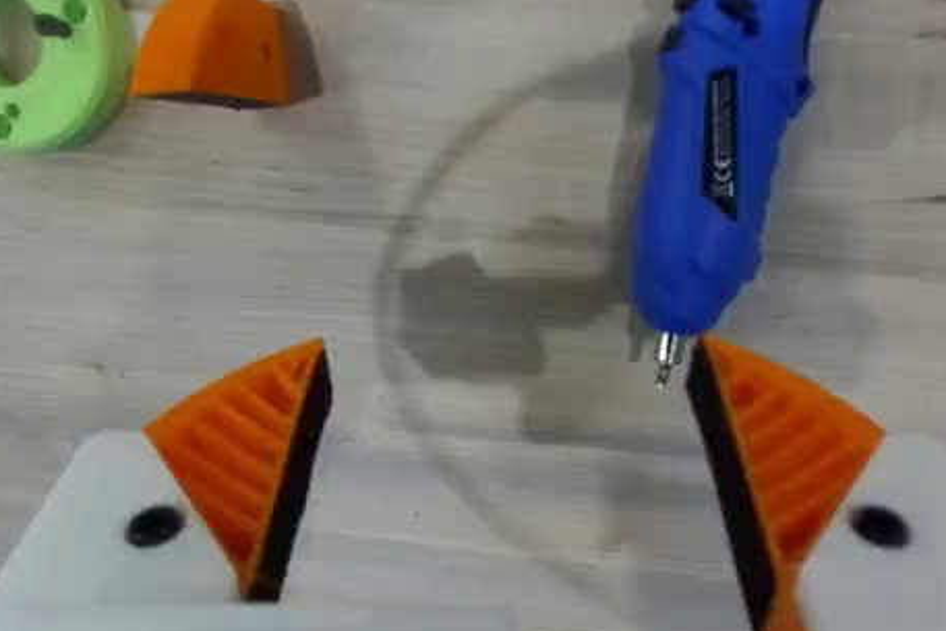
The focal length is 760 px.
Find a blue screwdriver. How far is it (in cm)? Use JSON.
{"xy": [733, 58], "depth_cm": 25.6}
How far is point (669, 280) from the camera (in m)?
0.275
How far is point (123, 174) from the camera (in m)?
0.326
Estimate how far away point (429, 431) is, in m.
0.341
